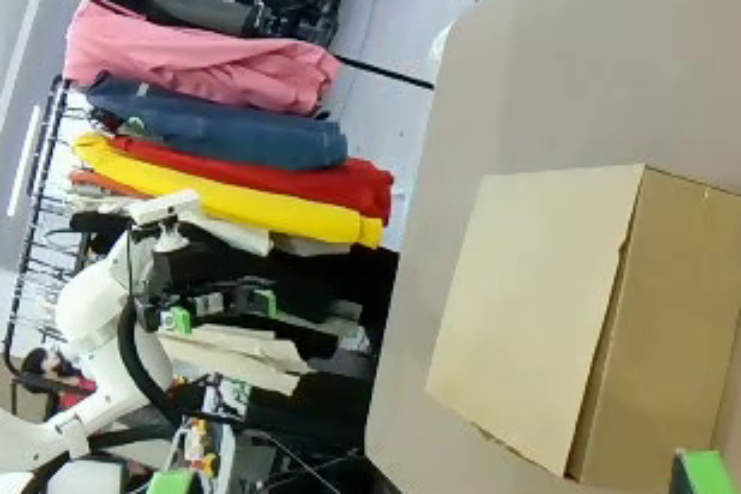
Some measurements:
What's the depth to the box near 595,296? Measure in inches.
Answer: 19.0 in
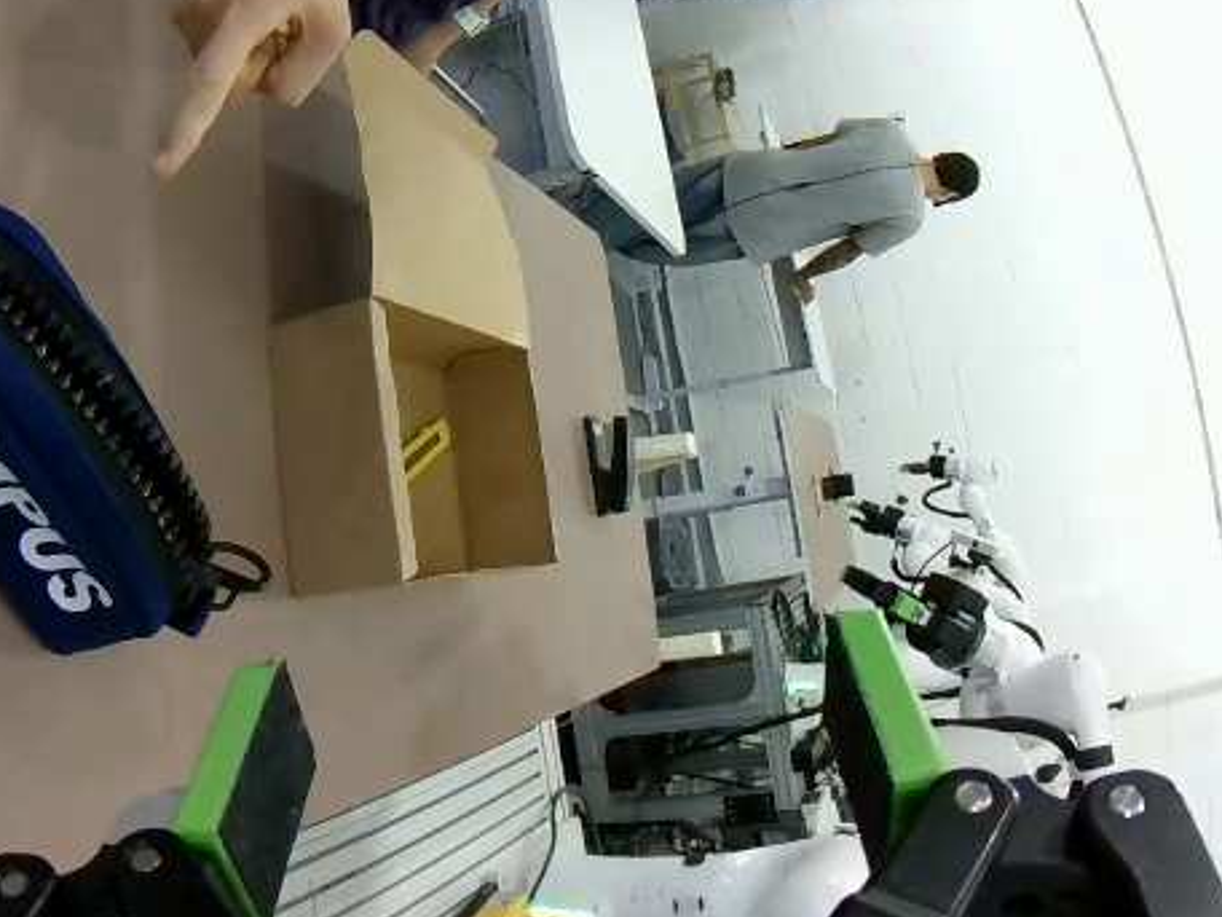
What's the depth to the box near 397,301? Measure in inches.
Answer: 24.6 in
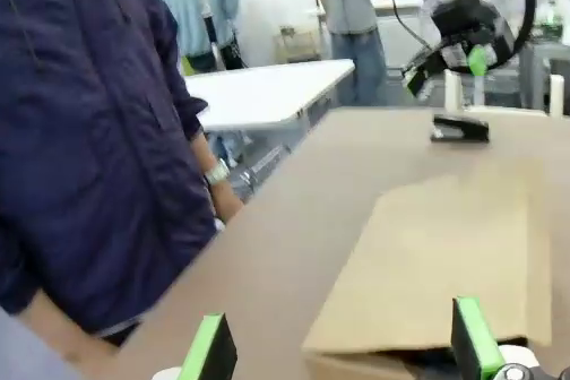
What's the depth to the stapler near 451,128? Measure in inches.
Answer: 31.5 in
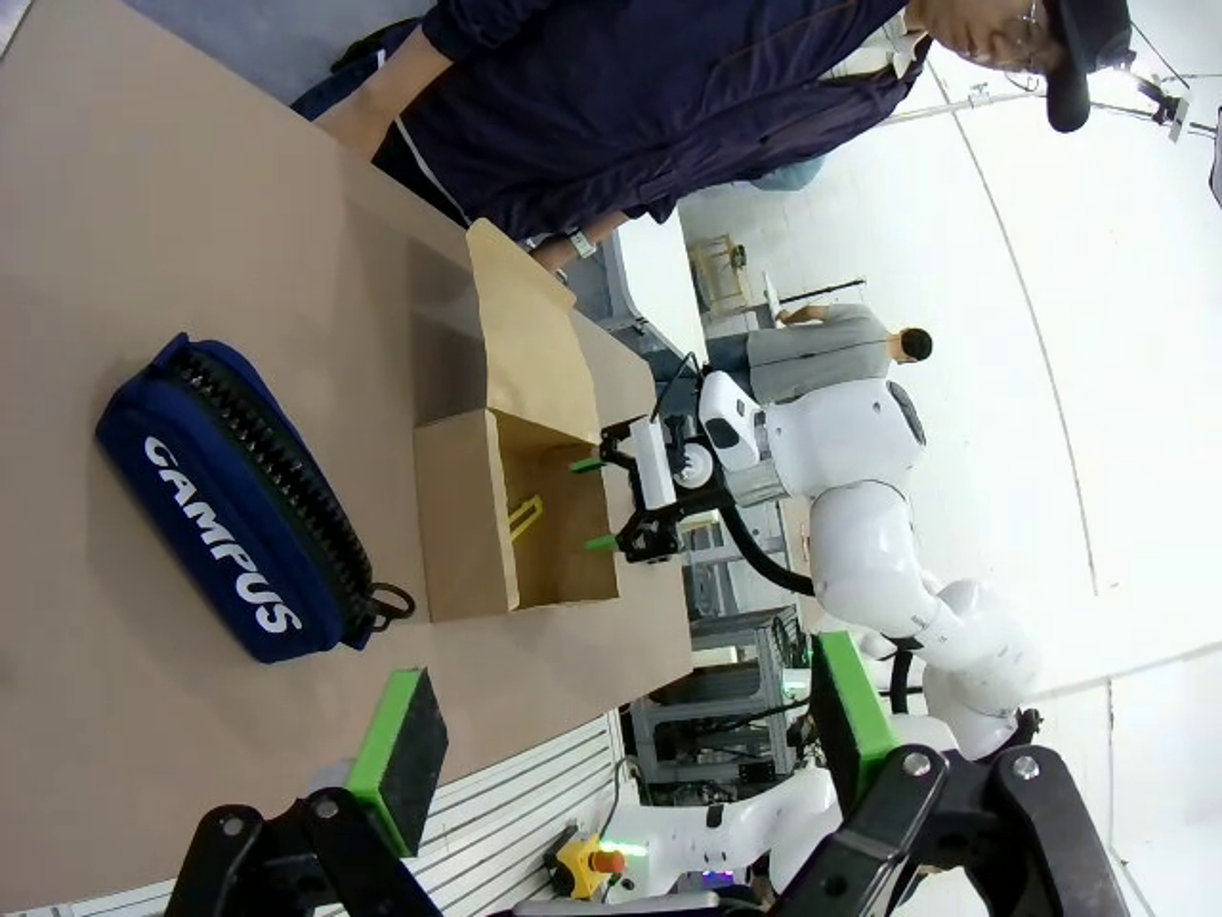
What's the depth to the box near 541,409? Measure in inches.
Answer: 27.1 in
